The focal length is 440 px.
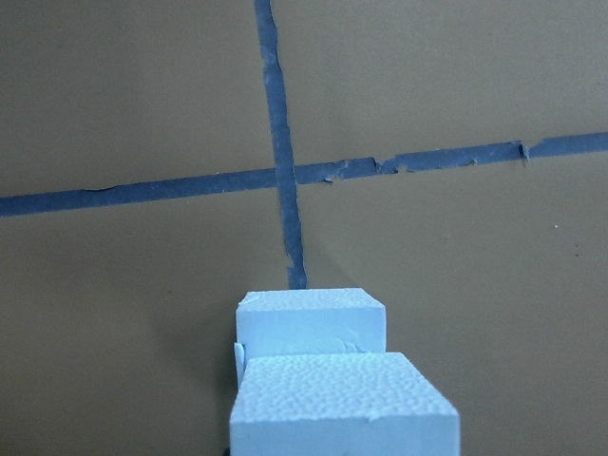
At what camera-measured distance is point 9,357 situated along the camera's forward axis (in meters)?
0.22

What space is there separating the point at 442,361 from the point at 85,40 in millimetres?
246

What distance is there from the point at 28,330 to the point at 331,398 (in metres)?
0.17

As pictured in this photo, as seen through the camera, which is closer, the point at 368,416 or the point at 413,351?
the point at 368,416

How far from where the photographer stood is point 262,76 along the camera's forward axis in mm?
226

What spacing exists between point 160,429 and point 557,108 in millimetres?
266

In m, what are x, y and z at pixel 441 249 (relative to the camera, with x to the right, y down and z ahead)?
(0.071, 0.010, 0.230)

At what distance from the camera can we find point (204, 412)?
8.94 inches

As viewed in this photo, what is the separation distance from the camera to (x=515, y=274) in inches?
9.14

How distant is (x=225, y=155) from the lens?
22.6cm

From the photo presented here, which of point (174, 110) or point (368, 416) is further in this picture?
point (174, 110)

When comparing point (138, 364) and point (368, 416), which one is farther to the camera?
point (138, 364)

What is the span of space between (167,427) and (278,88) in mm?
183

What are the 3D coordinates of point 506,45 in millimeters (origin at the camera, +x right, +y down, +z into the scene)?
(106, -97, 230)

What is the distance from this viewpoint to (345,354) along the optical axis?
16.6cm

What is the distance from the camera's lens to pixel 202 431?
22.7 centimetres

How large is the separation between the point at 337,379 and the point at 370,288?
0.295 feet

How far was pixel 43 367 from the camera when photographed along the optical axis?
0.22m

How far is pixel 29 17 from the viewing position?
0.726ft

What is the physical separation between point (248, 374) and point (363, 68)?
0.16 meters

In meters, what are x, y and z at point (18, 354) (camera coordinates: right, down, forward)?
(-0.145, 0.063, 0.223)
